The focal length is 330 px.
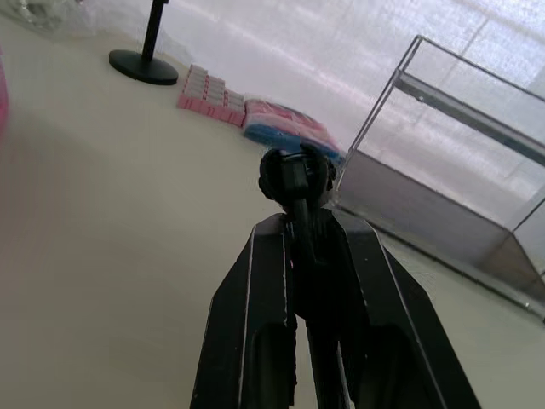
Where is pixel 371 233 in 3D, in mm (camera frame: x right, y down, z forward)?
(23, 7, 76)

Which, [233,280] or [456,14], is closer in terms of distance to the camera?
[233,280]

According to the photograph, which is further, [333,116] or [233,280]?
[333,116]

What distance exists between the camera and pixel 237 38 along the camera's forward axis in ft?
2.19

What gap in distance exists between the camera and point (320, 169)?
0.290ft

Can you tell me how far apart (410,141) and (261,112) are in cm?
30.3

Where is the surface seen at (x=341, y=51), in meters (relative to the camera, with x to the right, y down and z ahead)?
(0.131, -0.279, 0.621)

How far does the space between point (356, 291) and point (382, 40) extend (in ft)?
2.10

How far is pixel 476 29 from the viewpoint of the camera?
0.55 metres

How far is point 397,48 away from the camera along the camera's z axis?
59.3 cm

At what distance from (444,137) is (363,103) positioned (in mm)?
163

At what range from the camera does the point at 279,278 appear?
0.217 feet

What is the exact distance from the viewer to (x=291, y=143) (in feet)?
1.55

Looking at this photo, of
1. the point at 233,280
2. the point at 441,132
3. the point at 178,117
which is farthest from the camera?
the point at 441,132

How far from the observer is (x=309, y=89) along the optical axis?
0.66 meters

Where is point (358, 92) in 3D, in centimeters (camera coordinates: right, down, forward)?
(16.8, -20.7, 63.6)

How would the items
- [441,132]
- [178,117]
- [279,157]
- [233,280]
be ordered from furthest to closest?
1. [441,132]
2. [178,117]
3. [279,157]
4. [233,280]

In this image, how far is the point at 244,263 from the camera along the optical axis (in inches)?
2.79

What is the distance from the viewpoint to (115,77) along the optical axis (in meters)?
0.48

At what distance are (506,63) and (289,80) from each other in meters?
0.38

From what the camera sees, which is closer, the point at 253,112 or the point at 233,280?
the point at 233,280

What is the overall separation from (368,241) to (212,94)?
48.8 centimetres

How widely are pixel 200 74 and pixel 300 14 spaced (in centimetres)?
22.3
